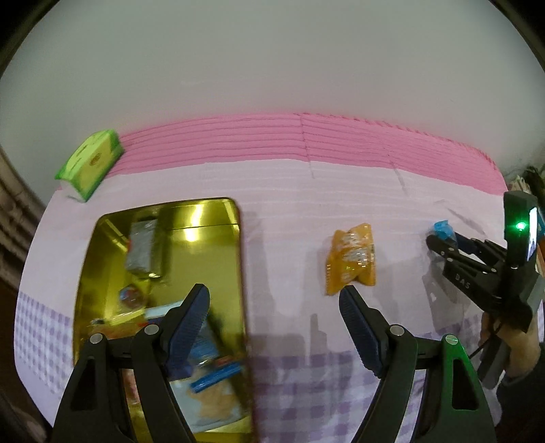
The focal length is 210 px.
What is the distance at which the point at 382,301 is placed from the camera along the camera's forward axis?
0.19m

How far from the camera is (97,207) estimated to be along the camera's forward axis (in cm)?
25.7

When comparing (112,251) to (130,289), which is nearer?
(130,289)

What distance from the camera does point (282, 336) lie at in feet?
0.59

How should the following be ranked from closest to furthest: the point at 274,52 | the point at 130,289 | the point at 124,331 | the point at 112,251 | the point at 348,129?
the point at 124,331
the point at 130,289
the point at 112,251
the point at 274,52
the point at 348,129

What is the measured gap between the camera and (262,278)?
0.685 ft

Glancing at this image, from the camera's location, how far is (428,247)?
0.738 feet

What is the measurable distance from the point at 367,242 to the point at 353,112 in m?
0.31

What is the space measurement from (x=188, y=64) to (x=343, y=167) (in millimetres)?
325

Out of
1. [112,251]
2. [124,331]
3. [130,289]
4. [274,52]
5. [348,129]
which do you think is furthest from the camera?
[348,129]

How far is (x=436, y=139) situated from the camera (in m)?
0.36

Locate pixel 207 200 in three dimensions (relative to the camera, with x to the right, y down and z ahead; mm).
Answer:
(-64, -30, 201)

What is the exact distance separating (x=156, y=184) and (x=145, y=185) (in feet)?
0.07

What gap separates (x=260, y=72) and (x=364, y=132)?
0.732 ft

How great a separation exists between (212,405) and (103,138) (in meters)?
0.43

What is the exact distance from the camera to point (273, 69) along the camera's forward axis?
286 mm

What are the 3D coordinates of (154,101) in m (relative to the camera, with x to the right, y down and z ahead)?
(-0.237, -0.262, 0.314)

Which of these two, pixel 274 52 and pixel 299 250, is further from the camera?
pixel 274 52

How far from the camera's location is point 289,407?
142 millimetres

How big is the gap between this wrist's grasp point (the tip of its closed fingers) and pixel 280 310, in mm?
75

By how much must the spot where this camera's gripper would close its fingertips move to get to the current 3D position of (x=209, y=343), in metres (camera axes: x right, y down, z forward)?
(-0.051, 0.056, 0.017)

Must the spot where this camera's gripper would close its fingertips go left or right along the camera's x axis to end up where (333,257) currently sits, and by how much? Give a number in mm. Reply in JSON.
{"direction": "right", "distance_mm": 61}

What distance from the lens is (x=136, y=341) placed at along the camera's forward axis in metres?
0.06

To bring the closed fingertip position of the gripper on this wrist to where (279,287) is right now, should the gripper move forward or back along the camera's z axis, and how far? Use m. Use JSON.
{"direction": "forward", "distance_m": 0.074}

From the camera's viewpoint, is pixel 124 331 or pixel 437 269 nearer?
pixel 124 331

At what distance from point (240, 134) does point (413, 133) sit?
0.38m

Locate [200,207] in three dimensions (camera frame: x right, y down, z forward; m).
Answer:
(-0.074, -0.025, 0.207)
